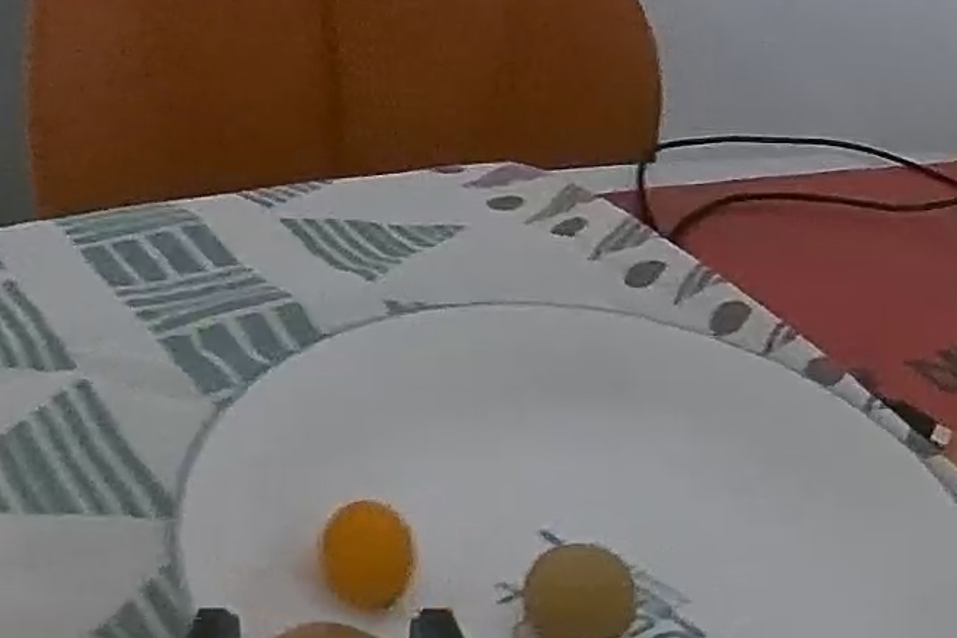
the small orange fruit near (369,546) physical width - 2.3 centimetres
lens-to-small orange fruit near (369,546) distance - 26.7 centimetres
